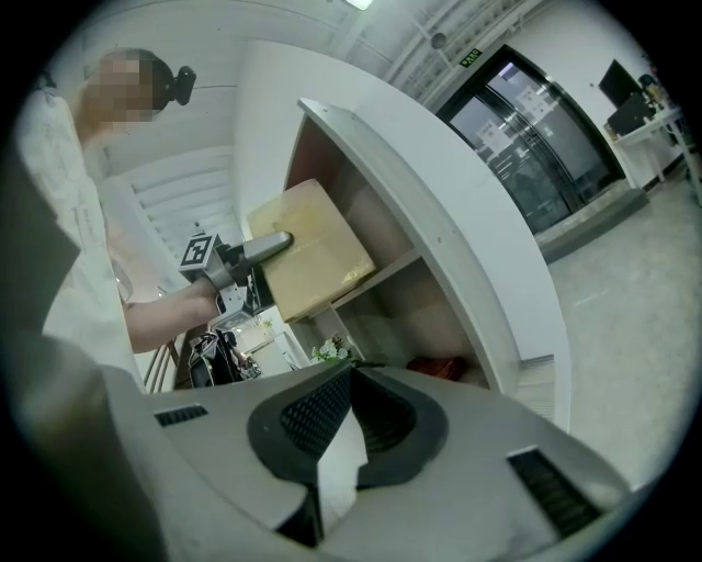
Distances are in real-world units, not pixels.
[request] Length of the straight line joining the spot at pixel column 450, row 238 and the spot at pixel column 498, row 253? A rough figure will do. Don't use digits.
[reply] four inches
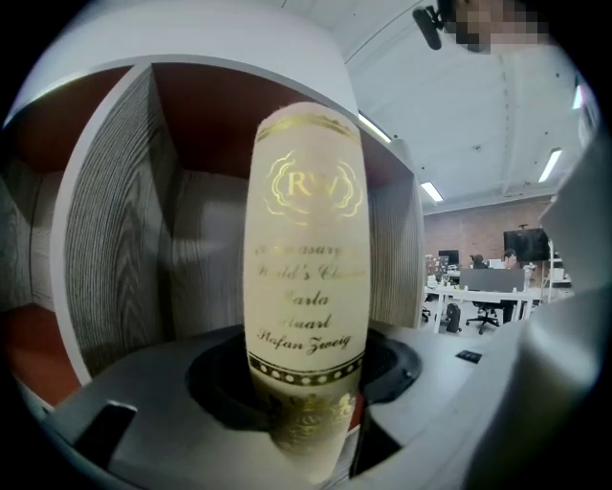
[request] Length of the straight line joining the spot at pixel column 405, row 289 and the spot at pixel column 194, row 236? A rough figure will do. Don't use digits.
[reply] ten inches
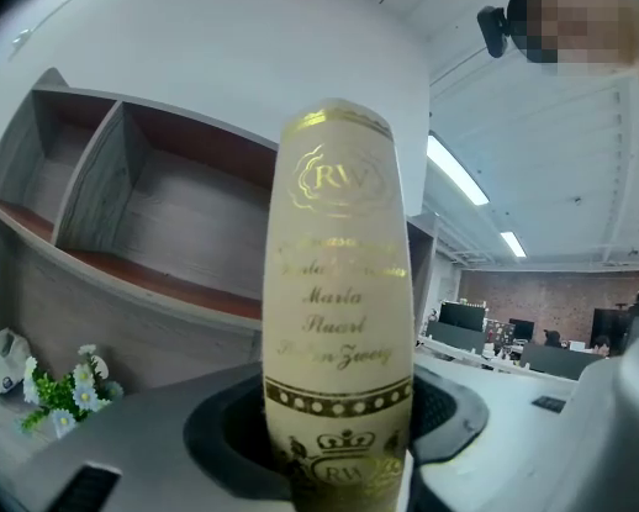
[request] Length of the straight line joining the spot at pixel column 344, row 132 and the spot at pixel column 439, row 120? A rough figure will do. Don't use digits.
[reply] eighty-six inches
